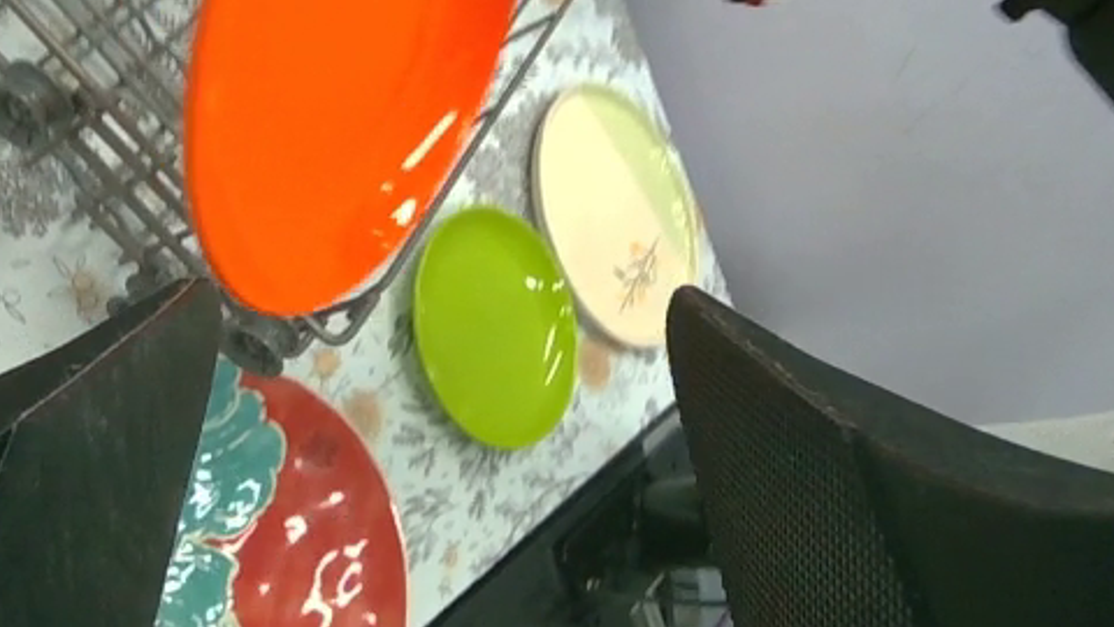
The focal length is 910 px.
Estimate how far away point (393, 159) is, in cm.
27.0
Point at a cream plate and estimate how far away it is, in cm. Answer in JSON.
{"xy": [613, 198], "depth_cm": 71.7}
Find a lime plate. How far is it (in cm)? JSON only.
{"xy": [495, 310], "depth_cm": 58.3}
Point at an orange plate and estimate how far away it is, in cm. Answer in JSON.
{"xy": [356, 12], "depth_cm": 24.4}
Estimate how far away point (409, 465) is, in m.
0.506
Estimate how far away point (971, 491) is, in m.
0.065
